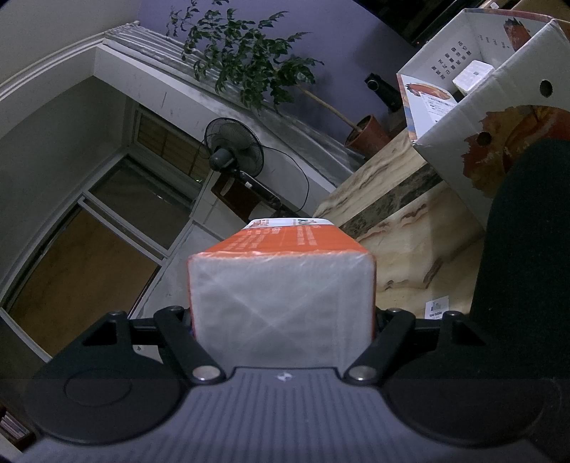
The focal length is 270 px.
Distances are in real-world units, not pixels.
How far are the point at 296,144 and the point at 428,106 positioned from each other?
57.86 inches

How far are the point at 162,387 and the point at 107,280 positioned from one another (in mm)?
3233

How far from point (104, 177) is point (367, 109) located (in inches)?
124.06

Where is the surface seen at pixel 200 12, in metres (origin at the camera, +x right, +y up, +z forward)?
(-0.642, 1.620, 1.363)

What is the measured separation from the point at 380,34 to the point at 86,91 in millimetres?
2702

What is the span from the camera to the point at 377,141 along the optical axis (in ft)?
4.728

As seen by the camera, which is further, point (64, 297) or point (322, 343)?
point (64, 297)

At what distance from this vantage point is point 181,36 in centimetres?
155.7

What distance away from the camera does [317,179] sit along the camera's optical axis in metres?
1.758

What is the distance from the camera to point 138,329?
8.2cm

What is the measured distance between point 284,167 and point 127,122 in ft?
7.530

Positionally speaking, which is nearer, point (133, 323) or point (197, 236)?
point (133, 323)

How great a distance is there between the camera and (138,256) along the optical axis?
2.758 metres

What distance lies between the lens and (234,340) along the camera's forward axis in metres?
0.078

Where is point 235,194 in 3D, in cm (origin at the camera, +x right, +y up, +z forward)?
(-45.2, 33.5, 223.2)

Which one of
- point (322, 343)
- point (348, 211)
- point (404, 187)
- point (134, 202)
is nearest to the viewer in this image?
point (322, 343)

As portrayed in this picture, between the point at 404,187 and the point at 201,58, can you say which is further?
the point at 201,58

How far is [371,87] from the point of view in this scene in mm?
1384

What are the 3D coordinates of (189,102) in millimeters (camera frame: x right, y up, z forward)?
(-676, 901, 1576)

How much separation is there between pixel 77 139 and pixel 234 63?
2.286 meters

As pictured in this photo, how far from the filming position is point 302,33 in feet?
4.176

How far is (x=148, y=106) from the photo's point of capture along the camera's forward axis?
1686 millimetres

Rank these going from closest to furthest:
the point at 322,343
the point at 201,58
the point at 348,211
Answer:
the point at 322,343 → the point at 348,211 → the point at 201,58
